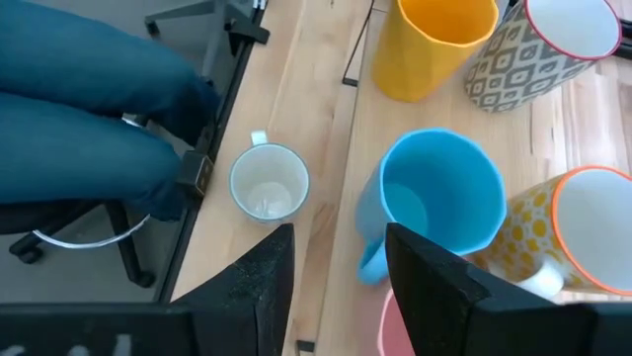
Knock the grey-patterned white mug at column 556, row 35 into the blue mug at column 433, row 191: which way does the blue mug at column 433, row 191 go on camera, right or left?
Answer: left
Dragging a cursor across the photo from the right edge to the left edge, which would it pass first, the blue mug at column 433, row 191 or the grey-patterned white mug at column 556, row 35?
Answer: the grey-patterned white mug
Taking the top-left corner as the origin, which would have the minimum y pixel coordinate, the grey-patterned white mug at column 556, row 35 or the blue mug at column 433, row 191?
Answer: the grey-patterned white mug
